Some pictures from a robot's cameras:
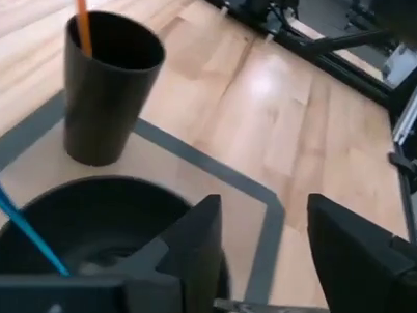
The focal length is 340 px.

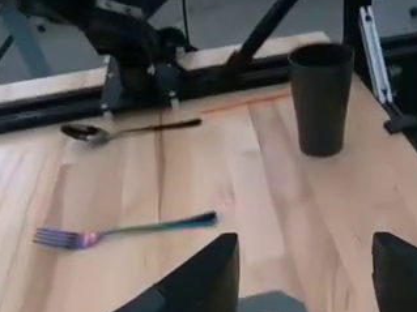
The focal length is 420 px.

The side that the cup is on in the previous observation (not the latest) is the left.
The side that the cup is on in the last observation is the right.
